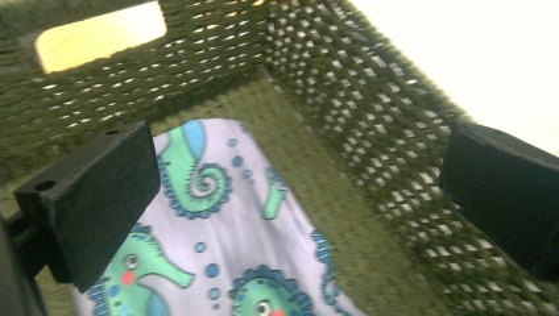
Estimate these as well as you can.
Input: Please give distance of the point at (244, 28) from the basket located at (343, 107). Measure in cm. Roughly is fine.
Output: About 11 cm.
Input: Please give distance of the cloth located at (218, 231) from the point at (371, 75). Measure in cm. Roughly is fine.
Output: About 14 cm.
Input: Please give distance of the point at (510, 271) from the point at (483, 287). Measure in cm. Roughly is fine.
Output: About 3 cm.
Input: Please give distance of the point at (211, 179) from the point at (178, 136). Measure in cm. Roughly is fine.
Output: About 4 cm.
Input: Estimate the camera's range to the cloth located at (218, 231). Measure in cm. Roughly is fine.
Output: 19 cm or so.
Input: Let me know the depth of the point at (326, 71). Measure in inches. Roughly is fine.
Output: 8 in or so.
